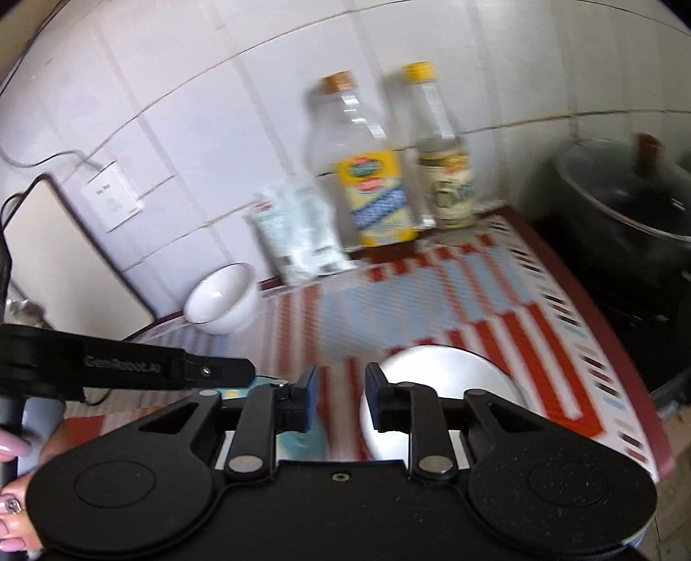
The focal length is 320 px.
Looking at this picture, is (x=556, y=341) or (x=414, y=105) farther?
(x=414, y=105)

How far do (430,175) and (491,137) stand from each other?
0.135 meters

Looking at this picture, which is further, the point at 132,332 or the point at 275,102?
the point at 132,332

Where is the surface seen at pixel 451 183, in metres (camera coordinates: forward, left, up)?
(0.352, -0.136, 0.144)

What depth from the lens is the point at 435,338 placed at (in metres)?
0.334

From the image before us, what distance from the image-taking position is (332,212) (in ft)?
1.418

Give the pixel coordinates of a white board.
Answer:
[61,267]

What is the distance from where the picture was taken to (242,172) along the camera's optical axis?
39.5cm

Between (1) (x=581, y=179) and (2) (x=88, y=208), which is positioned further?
(2) (x=88, y=208)

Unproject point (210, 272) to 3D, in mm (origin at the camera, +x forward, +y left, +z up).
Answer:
(505, 220, 51)

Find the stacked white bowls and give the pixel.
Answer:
[448, 367]

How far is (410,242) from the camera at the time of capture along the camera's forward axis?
41.6 cm

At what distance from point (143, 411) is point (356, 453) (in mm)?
342

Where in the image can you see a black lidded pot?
[626, 194]

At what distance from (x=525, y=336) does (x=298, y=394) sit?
28.4 centimetres

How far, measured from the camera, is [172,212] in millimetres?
420

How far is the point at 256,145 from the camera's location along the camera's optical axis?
1.219 feet

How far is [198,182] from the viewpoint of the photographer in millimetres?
396

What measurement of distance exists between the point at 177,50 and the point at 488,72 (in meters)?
0.399

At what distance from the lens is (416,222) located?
1.534 ft
